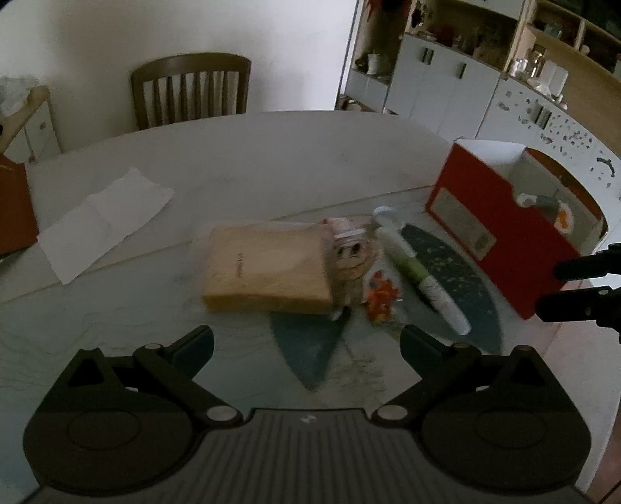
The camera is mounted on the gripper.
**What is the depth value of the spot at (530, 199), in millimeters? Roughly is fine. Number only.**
362

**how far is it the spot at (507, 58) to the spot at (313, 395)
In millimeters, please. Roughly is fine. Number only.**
2257

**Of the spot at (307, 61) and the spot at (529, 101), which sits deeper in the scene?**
spot at (529, 101)

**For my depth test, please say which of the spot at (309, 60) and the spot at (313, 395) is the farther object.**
spot at (309, 60)

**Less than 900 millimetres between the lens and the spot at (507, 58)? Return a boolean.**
false

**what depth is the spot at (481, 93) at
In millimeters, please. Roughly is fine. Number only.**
1562

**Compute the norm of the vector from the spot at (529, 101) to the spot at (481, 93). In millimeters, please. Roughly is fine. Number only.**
396

